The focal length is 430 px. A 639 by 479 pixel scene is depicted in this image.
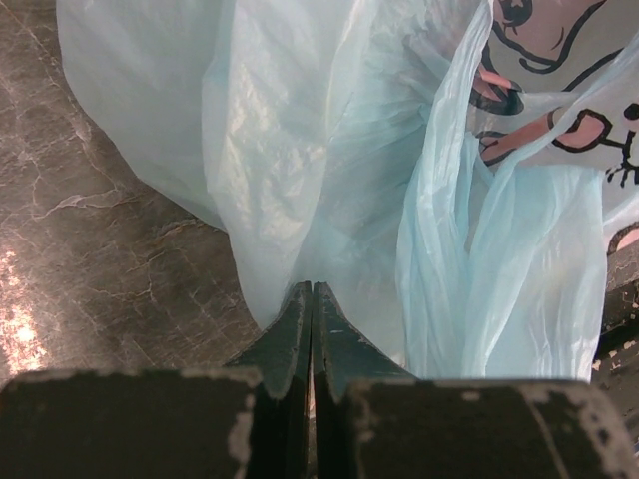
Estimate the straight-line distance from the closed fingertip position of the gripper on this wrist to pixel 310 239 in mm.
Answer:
20

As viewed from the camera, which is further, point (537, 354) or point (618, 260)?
point (618, 260)

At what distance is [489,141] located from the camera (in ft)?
0.598

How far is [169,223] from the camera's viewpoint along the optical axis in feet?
0.478

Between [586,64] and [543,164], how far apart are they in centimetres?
5.4

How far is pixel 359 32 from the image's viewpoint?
0.484 ft

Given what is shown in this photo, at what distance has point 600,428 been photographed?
1.20 inches

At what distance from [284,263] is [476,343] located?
0.078 metres

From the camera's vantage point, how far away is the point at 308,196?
0.146 meters

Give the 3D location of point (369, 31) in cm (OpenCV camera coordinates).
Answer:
(1.8, -7.4, 15.4)

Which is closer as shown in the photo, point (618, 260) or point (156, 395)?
point (156, 395)

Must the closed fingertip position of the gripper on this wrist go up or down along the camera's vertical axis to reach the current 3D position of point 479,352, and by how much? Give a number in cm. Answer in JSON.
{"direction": "down", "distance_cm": 2.3}

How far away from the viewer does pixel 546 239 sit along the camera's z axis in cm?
16.6

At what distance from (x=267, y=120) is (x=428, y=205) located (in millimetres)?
63

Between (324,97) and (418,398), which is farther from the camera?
(324,97)

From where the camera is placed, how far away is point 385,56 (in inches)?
6.35

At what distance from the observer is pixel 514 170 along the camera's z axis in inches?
6.83

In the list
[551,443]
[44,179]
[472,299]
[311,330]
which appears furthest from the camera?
[472,299]

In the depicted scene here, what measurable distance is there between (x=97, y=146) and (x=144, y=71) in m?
0.028

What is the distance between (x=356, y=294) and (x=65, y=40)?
127mm

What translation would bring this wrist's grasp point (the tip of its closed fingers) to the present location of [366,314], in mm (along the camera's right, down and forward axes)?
(20, 10, 16)

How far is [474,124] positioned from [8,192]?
172mm

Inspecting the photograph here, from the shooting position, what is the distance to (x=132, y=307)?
5.50 inches

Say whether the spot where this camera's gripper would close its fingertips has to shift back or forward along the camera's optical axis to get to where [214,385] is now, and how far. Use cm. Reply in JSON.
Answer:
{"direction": "back", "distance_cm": 11.7}

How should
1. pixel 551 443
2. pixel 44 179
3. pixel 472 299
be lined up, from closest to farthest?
pixel 551 443
pixel 44 179
pixel 472 299

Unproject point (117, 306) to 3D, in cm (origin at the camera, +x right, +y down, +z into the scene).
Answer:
(-6.5, 2.2, 13.8)

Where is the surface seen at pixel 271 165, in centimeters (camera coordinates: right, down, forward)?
(-1.6, -2.4, 14.1)
